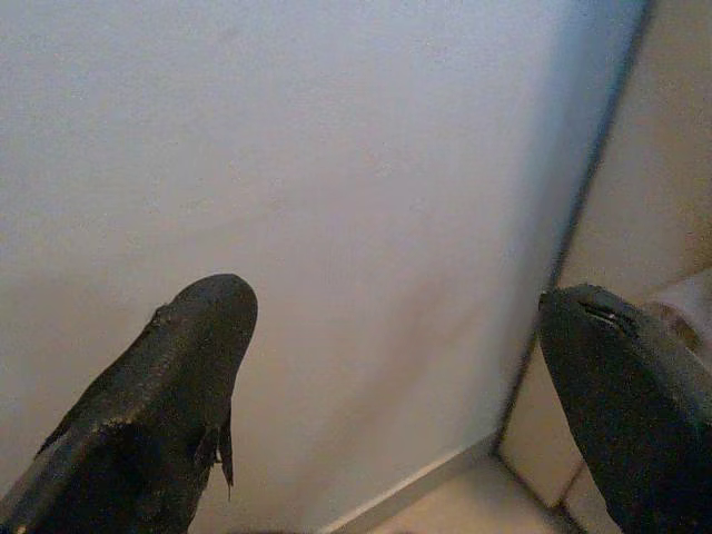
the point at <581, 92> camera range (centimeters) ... 43.7
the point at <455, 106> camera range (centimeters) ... 36.6
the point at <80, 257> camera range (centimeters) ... 27.7
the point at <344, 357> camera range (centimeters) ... 47.6
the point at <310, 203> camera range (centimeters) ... 34.3
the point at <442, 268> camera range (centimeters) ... 48.0
